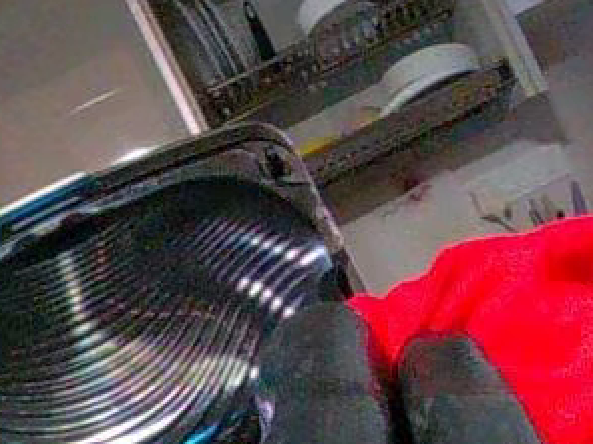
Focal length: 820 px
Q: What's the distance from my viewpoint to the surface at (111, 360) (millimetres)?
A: About 734 millimeters from the camera.
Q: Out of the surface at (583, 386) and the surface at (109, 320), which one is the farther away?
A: That's the surface at (109, 320).
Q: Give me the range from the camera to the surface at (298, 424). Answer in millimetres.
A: 69 millimeters from the camera.
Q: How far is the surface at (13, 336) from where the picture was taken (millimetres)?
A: 727 millimeters, roughly.
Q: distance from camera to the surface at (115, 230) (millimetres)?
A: That's 756 millimeters.
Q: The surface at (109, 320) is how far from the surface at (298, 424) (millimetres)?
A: ~698 millimeters
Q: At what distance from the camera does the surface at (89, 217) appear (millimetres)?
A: 755 millimeters from the camera.
